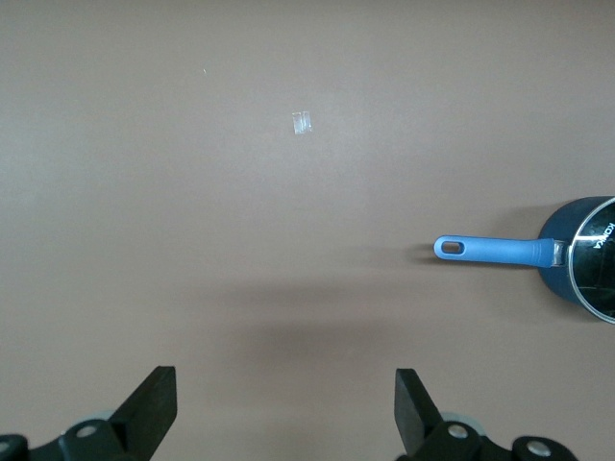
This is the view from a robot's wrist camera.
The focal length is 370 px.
Could you estimate how far the pot is from the camera? The pot sits 45.9 cm from the camera.
Verify: width of the handle > 4.2 cm? (Y/N) N.
